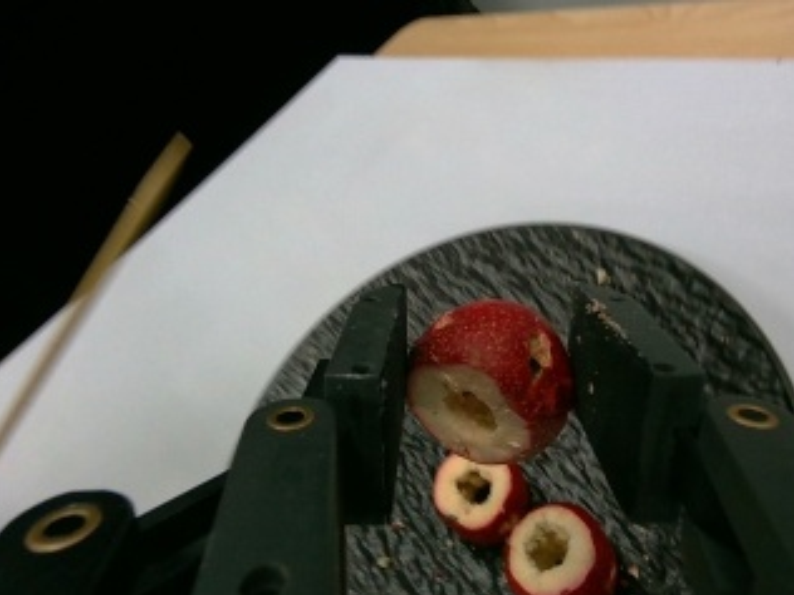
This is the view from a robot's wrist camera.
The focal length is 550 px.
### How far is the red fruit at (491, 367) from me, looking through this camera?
8.8 cm

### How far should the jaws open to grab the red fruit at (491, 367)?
2.8 cm

